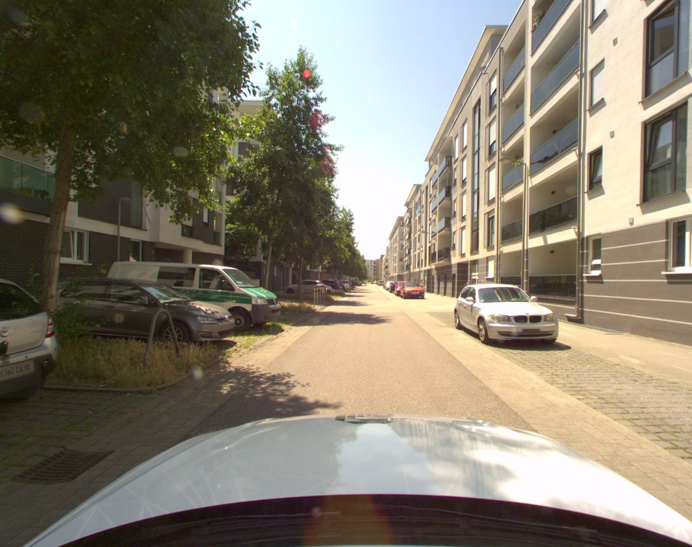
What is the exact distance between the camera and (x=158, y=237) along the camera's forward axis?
56.7 feet

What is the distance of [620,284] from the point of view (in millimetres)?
10280

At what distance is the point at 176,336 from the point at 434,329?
6.99 metres

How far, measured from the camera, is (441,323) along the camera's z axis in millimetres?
12358

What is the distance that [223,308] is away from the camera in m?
8.86

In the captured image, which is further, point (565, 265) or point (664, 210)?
point (565, 265)

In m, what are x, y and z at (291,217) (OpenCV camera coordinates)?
(-2.57, -2.68, 17.39)

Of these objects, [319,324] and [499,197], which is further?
[499,197]

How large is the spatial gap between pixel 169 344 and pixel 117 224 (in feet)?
34.7

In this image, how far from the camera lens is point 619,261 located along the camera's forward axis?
33.9 feet

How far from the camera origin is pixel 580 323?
39.5 ft

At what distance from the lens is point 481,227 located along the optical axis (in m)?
23.7

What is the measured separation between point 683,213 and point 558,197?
8.67 meters

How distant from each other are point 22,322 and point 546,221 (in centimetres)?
1823

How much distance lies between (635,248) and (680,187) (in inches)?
73.5

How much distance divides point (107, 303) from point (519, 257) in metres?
19.3

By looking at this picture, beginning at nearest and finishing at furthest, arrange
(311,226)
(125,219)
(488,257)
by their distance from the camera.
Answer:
(125,219) → (311,226) → (488,257)

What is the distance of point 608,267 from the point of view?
35.5ft

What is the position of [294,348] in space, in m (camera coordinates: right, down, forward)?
(-1.14, 1.66, 7.99)

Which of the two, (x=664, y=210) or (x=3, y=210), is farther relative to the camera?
(x=3, y=210)

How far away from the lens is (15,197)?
10.4 metres

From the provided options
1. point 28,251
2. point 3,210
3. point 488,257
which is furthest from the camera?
point 488,257

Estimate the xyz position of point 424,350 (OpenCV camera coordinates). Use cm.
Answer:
(171, 164, 758)
